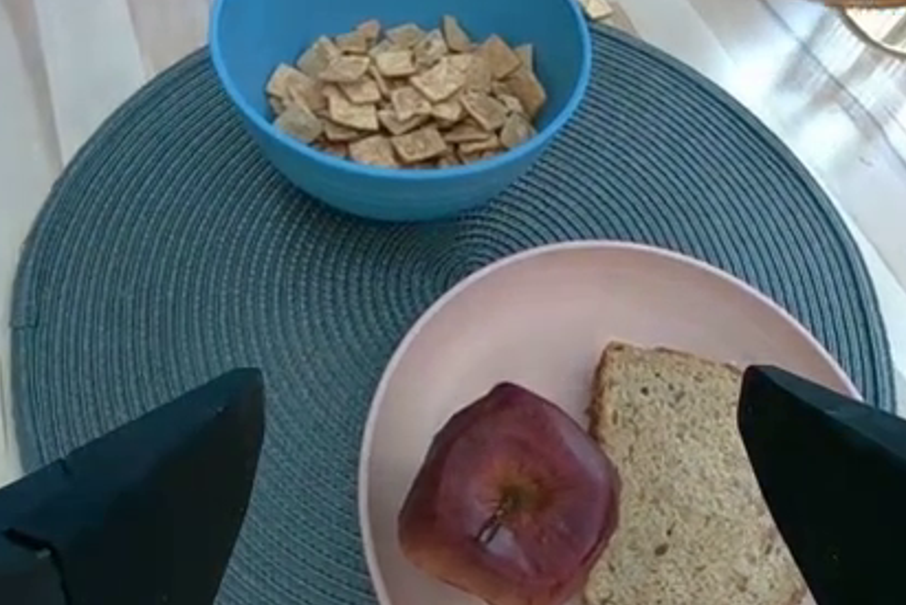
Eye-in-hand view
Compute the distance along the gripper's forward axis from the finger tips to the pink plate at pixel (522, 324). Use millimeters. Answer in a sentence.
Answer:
Moving straight along its axis, the tool tip reaches the level of the pink plate at pixel (522, 324) after 173 millimeters.
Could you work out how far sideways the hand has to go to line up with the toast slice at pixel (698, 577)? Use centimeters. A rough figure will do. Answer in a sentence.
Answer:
With respect to the gripper tips, the lateral displacement of the toast slice at pixel (698, 577) is 7 centimeters to the right.
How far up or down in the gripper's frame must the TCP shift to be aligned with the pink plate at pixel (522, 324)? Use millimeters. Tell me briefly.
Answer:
Go 62 millimeters down.
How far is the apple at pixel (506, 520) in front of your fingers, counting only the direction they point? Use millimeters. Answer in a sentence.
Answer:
Counting only the direction the gripper points, the apple at pixel (506, 520) is ahead of the jaw tips by 61 millimeters.
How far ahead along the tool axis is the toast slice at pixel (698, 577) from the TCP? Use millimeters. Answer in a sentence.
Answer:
The forward distance from the fingertips along the gripper's pointing direction to the toast slice at pixel (698, 577) is 96 millimeters.
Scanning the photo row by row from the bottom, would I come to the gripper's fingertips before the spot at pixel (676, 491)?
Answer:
No.
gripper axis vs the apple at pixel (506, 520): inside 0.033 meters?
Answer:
No
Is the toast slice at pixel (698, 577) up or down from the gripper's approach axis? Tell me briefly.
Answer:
Go down.
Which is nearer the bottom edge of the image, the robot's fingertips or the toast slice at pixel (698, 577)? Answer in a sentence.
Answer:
The toast slice at pixel (698, 577) is nearer the bottom of the image than the robot's fingertips.
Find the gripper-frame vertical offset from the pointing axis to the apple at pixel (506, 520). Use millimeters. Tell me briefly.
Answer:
The gripper should go 70 millimeters down.
